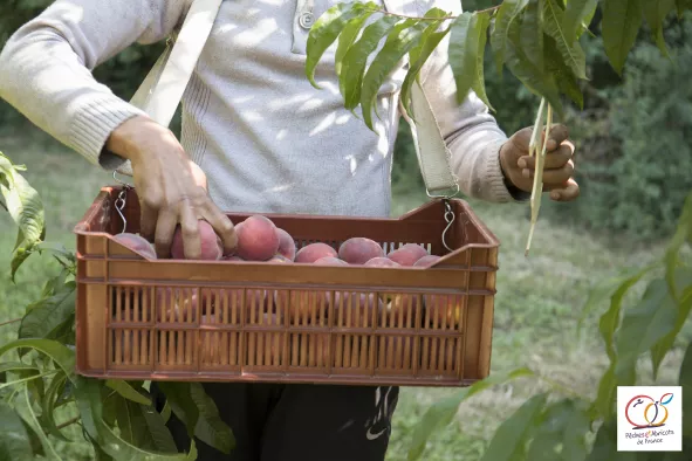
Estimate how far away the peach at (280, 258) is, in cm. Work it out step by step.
Opposite edges: (268, 260), (293, 261)
Physical span ≈ 3.9 cm
Apparent span = √((293 - 268)² + (261 - 260)²) = 25 px
Focal length ≈ 1010 px
Depth = focal length × physical span / apparent span = 1010 × 3.9 / 25 = 157.6 cm
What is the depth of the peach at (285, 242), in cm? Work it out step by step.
Opposite edges: (277, 227), (293, 261)
Physical span ≈ 5.9 cm
Apparent span = √((293 - 277)² + (261 - 227)²) = 38 px
Depth = focal length × physical span / apparent span = 1010 × 5.9 / 38 = 156.8 cm
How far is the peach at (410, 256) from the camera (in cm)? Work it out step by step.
Opposite edges: (395, 262), (421, 246)
Physical span ≈ 4.9 cm
Apparent span = √((421 - 395)² + (262 - 246)²) = 31 px
Depth = focal length × physical span / apparent span = 1010 × 4.9 / 31 = 159.6 cm
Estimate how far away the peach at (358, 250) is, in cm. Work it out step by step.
Opposite edges: (337, 252), (384, 252)
Physical span ≈ 7.4 cm
Apparent span = 384 - 337 = 47 px
Depth = focal length × physical span / apparent span = 1010 × 7.4 / 47 = 159.0 cm
